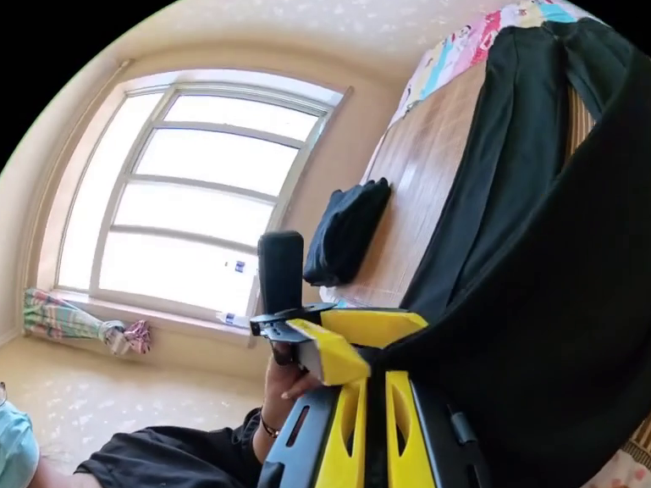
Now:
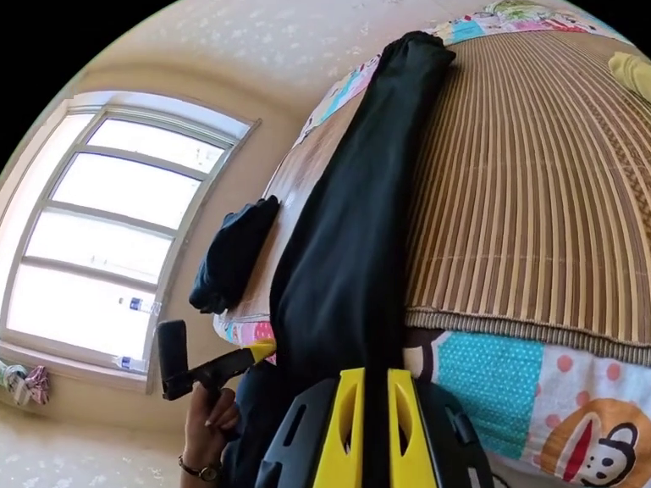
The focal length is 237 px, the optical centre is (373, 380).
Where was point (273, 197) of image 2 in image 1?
[383, 180]
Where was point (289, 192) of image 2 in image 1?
[403, 174]
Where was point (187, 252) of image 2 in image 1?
[291, 219]
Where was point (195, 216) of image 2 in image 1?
[296, 185]
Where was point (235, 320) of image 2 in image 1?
[348, 300]
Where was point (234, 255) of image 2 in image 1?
[348, 238]
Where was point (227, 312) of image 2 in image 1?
[336, 288]
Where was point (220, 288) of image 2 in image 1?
[335, 270]
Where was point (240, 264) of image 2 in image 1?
[355, 248]
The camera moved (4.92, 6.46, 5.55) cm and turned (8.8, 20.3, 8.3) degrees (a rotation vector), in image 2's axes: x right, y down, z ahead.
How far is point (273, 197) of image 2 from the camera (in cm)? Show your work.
Same point in image 1: (383, 180)
Lens distortion: too large to triangulate
Depth: about 56.8 cm
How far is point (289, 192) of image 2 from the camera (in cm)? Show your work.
Same point in image 1: (403, 174)
Lens distortion: too large to triangulate
Depth: about 54.8 cm
